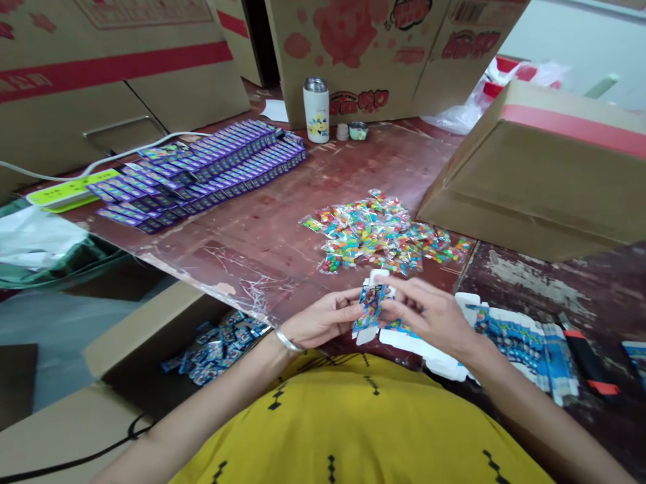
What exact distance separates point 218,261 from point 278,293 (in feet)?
0.484

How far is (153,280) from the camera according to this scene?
1.140m

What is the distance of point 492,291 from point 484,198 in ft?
0.874

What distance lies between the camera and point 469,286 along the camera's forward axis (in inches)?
16.19

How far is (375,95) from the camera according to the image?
25.80 inches

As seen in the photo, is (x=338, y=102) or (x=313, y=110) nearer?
(x=313, y=110)

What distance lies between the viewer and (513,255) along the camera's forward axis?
44.9 centimetres

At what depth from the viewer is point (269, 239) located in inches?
19.09

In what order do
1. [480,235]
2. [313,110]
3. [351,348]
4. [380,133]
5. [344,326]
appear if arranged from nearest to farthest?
1. [344,326]
2. [351,348]
3. [480,235]
4. [313,110]
5. [380,133]

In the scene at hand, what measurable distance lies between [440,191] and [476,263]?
244 millimetres

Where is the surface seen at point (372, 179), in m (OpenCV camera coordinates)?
(0.144, -0.241, 0.595)

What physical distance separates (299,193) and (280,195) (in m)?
0.047

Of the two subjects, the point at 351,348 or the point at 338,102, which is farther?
the point at 338,102

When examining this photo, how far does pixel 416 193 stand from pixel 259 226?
1.438 feet

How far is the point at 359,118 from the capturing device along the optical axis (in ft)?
2.370

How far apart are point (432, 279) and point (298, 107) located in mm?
706

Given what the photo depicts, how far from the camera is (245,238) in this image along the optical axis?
0.488 metres

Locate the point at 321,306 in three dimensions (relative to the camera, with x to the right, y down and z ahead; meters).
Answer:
(-0.001, 0.120, 0.304)

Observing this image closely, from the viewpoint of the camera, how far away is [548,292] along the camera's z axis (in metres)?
0.397

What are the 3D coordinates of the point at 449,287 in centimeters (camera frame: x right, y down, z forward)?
(26.7, 13.0, 40.9)

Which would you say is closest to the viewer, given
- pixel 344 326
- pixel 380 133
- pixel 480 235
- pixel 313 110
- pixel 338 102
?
pixel 344 326

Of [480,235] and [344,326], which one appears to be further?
[480,235]

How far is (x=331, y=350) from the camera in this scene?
0.359 metres
